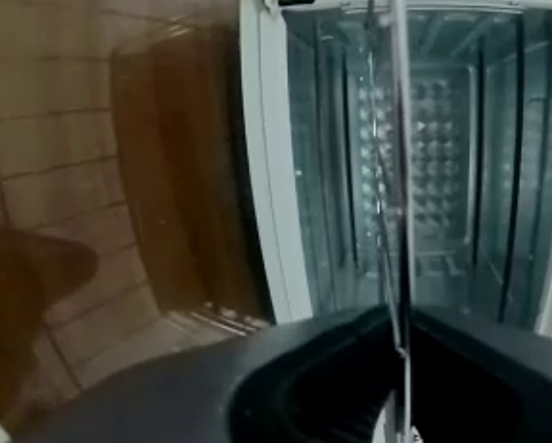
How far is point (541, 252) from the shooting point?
0.17 m

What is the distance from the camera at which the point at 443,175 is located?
0.36m

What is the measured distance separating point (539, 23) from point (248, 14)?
8.45 inches

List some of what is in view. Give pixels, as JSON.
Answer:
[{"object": "rack", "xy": [395, 158]}]

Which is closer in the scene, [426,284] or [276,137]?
[276,137]

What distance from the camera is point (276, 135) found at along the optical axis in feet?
0.66

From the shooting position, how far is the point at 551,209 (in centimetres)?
15.2

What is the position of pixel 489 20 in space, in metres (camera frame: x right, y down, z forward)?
(0.149, -0.150, 0.139)

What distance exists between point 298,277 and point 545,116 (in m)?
0.24

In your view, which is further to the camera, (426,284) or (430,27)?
(426,284)

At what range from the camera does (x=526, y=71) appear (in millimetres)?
161

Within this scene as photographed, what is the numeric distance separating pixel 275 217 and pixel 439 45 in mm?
250

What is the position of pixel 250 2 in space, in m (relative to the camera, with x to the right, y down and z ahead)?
(-0.027, -0.140, 0.165)

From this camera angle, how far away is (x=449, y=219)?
0.38 m

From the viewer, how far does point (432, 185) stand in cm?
37.7

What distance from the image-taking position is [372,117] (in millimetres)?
390

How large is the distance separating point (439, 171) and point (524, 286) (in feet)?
0.72
